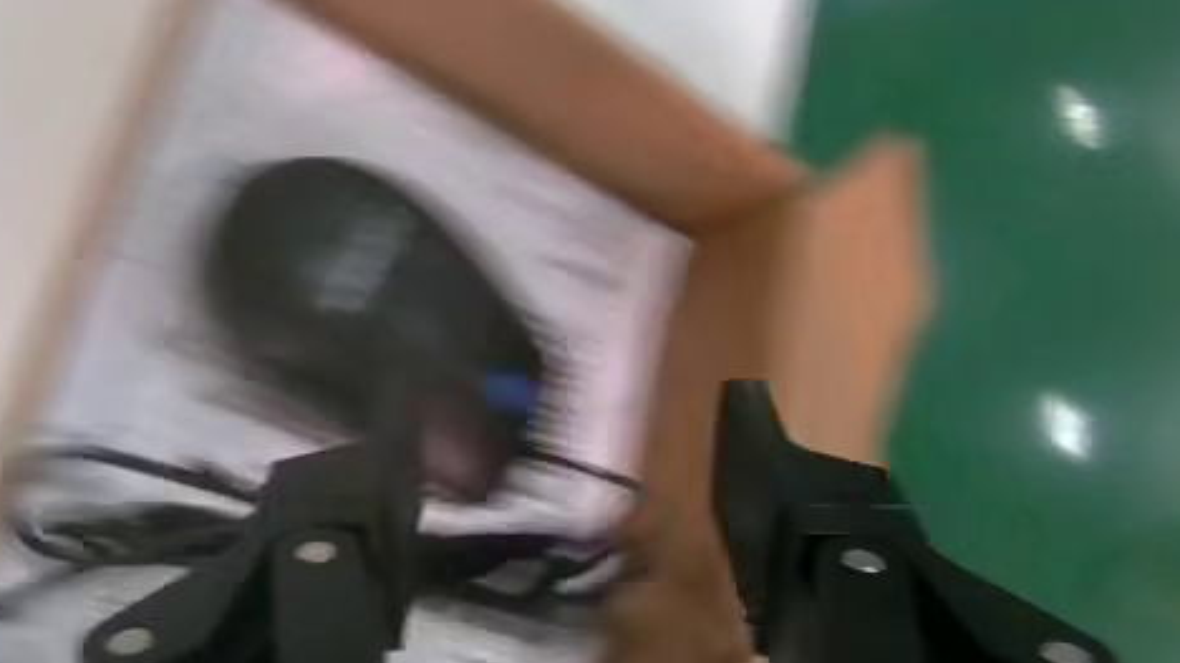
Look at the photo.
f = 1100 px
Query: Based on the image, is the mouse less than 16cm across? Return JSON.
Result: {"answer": true}
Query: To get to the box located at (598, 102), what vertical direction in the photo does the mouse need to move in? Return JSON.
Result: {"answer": "up"}
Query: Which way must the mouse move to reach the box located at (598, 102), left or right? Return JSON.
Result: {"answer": "right"}
